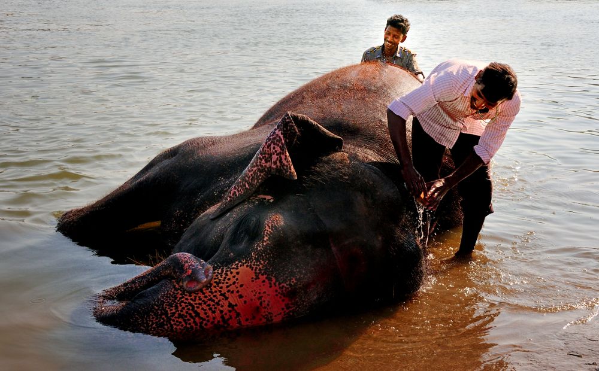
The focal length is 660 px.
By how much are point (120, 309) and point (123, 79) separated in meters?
9.36

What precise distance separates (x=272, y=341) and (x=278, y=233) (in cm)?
62

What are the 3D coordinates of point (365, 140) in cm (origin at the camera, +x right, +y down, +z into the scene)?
(45, -31, 453)

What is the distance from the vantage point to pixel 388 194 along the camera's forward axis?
411 cm

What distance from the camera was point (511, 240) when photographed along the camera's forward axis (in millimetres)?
5652

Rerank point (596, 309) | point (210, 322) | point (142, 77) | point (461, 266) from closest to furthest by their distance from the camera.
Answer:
point (210, 322), point (596, 309), point (461, 266), point (142, 77)

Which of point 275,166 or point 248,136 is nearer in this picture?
point 275,166

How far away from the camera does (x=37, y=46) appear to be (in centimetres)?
1530

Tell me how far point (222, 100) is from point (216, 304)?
770 cm

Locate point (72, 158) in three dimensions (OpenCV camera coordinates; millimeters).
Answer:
(-2557, -300, 7418)

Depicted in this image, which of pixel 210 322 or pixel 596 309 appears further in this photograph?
pixel 596 309

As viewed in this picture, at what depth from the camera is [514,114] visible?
4430 mm

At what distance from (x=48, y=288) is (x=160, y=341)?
4.35ft

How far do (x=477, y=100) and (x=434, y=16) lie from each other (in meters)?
23.8

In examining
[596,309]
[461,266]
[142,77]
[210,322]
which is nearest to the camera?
[210,322]

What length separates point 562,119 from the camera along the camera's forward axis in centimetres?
976

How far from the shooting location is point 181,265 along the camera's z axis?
3.56 metres

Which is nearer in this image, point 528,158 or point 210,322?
point 210,322

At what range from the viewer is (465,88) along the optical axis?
4387mm

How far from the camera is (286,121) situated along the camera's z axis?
12.9 feet

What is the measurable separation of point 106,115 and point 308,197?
6383 millimetres

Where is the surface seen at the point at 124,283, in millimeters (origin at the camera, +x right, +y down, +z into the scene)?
(-1012, 566, 3811)

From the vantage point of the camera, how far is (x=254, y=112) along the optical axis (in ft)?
33.3
